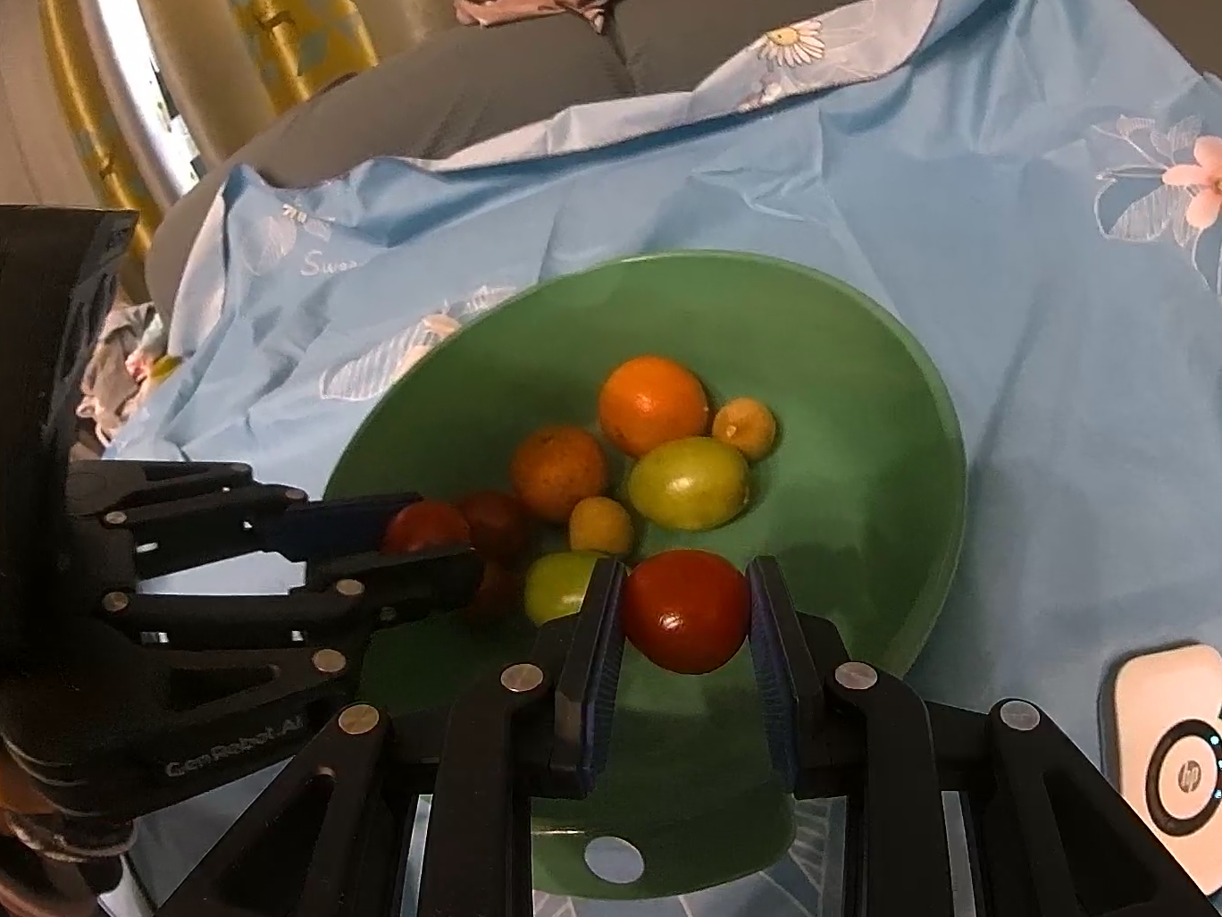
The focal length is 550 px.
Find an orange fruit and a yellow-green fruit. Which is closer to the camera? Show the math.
Orange fruit: pixel (651, 401), depth: about 22.0 cm
Yellow-green fruit: pixel (690, 486), depth: about 19.8 cm
Compare the depths: 19.8 < 22.0
Closer: yellow-green fruit
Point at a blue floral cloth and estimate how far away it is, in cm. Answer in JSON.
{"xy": [1088, 231], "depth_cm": 30.2}
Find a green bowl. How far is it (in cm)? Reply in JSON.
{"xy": [859, 494], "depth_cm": 19.5}
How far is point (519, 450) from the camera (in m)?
0.227
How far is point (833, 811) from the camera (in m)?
0.127
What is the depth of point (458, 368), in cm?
21.8
